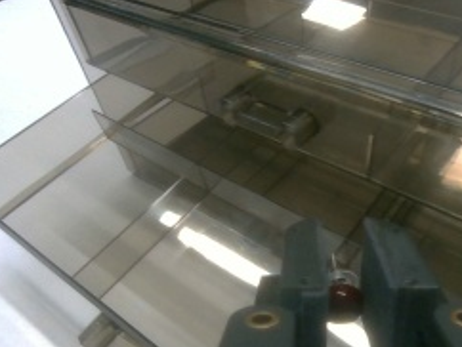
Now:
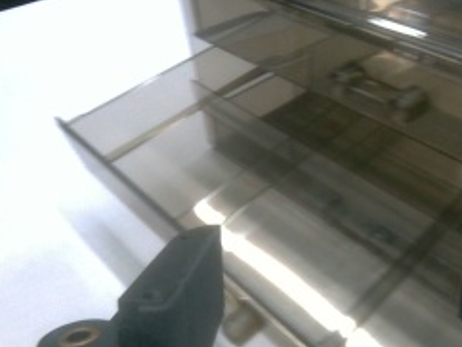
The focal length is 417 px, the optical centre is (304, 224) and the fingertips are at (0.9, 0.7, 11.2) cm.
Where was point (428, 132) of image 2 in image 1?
[325, 152]
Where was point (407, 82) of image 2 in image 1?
[295, 105]
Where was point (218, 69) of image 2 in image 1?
[118, 97]
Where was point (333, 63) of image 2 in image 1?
[224, 87]
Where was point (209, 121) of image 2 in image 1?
[120, 149]
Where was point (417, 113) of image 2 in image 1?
[310, 134]
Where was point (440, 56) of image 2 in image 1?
[320, 77]
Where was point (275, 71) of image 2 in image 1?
[172, 97]
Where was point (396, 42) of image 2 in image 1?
[276, 65]
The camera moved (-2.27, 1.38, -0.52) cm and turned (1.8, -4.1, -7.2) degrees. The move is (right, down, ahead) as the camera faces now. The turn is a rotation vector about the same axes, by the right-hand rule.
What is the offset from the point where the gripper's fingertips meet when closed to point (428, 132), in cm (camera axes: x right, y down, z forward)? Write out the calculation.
Same point in image 1: (325, 152)
Lens distortion: small
Without the rotation = (325, 152) rotated by (-1.8, 4.1, 7.2) degrees = (363, 170)
Shift in x = 363 - 428 = -65 px
Pixels from centre = 363 - 304 = 59 px
Depth = (focal length * move right - pixels from centre * move ahead) / shift = (417 * (-2.27) - 59 * (-0.52)) / (-65) = (-946.59 - (-30.68)) / (-65) = -915.91 / (-65) = 14.1 cm
Right of the camera = (x - centre x) * depth / focal length = (428 - 304) * 14.1 / 417 = 4.2 cm
Down from the camera = (y - centre y) * depth / focal length = (132 - 224) * 14.1 / 417 = -3.1 cm
Offset = (right, down, depth) - fingertips = (4.2, -3.1, 14.1) - (0.9, 0.7, 11.2) = (3.3, -3.8, 2.9) cm
If I closed now, would that point be between the fingertips? no
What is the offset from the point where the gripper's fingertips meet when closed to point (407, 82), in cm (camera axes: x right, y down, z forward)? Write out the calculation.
Same point in image 1: (295, 105)
Lens distortion: small
Without the rotation = (295, 105) rotated by (-1.8, 4.1, 7.2) degrees = (339, 120)
Shift in x = 339 - 407 = -68 px
Pixels from centre = 339 - 304 = 35 px
Depth = (focal length * move right - pixels from centre * move ahead) / shift = (417 * (-2.27) - 35 * (-0.52)) / (-68) = (-946.59 - (-18.2)) / (-68) = -928.39 / (-68) = 13.7 cm
Right of the camera = (x - centre x) * depth / focal length = (407 - 304) * 13.7 / 417 = 3.4 cm
Down from the camera = (y - centre y) * depth / focal length = (82 - 224) * 13.7 / 417 = -4.7 cm
Offset = (right, down, depth) - fingertips = (3.4, -4.7, 13.7) - (0.9, 0.7, 11.2) = (2.5, -5.4, 2.5) cm
If I closed now, would that point be between the fingertips? no
